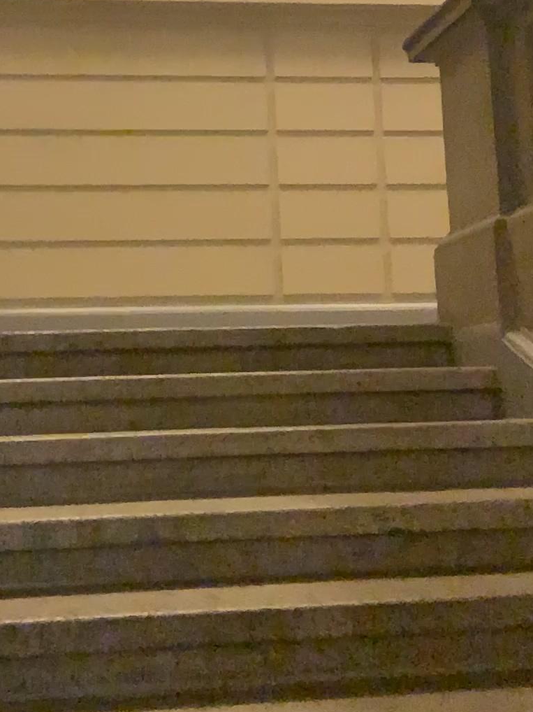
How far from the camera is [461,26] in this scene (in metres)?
3.48

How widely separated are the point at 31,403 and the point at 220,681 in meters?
1.23

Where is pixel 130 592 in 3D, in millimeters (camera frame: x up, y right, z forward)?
(-457, -265, 2221)

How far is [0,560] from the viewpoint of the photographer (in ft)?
7.66

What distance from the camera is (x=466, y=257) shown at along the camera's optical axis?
11.2ft

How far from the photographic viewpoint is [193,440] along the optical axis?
9.65ft

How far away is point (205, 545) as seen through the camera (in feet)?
8.05

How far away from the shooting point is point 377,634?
7.19ft

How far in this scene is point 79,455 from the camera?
2.79 metres

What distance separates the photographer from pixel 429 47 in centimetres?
360

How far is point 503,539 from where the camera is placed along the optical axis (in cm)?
255

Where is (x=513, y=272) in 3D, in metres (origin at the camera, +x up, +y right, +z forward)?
(0.24, 0.70, 3.22)

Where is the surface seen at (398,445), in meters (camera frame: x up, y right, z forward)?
(-0.23, 0.34, 3.00)
